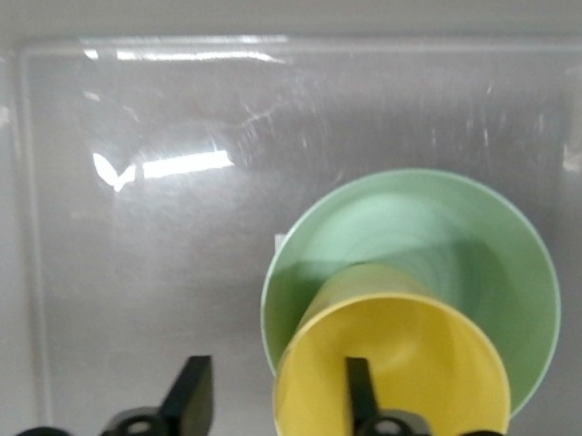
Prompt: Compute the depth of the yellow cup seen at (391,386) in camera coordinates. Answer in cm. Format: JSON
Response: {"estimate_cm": 23.4}

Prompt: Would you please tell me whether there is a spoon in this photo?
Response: No, there is no spoon in view.

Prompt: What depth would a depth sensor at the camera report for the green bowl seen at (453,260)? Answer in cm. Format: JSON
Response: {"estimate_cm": 24.6}

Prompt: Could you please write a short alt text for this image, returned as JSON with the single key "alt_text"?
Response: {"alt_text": "A robot gripper's view of a yellow cup tilted in a pale green bowl on a glossy grey surface"}

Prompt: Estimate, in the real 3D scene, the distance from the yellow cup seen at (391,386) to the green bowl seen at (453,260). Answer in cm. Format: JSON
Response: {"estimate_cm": 6.5}

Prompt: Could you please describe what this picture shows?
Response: A yellow cup rests partly inside a light green bowl on a shiny, scratched grey surface, with the black fingers of a gripper at the bottom edge.

